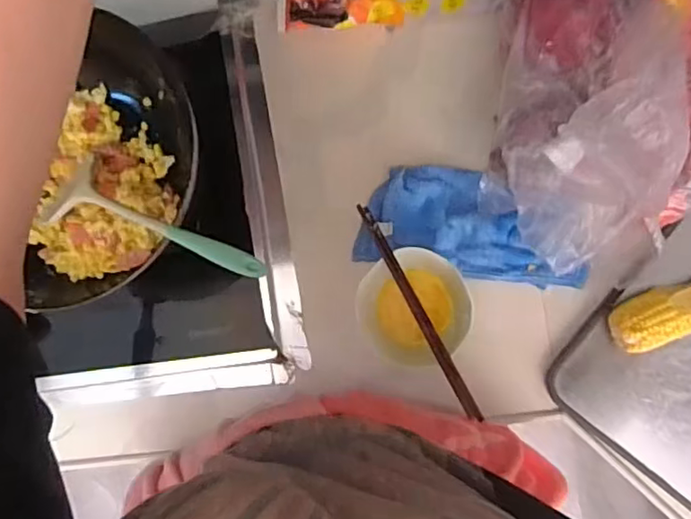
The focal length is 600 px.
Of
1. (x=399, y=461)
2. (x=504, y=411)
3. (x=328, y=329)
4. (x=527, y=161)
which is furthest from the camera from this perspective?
(x=328, y=329)

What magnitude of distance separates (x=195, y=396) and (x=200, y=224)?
208mm

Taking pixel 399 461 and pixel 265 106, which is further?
pixel 265 106

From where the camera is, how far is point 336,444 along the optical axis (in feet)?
1.47

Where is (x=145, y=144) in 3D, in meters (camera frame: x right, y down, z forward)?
(-0.220, -0.127, 0.657)

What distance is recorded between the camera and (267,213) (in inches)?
28.00

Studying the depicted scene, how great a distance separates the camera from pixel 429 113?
683mm

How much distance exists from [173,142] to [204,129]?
63 millimetres

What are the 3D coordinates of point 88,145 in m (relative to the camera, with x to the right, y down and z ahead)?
(-0.284, -0.126, 0.659)

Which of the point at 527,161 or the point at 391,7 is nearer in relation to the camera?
the point at 527,161

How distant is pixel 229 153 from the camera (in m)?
0.71

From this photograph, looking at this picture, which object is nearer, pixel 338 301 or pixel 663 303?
pixel 663 303

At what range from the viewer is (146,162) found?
652mm

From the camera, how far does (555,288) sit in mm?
652

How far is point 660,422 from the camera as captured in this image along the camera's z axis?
60.9 centimetres

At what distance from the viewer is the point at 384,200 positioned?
0.67 m

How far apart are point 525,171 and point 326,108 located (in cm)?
27.3

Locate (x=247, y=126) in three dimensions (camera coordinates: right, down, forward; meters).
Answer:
(-0.117, -0.159, 0.712)

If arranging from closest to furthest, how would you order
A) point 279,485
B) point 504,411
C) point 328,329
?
point 279,485, point 504,411, point 328,329

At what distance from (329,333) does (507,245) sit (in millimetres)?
224

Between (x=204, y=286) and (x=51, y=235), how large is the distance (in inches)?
9.96

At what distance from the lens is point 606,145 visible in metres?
0.48

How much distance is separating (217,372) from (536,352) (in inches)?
14.24
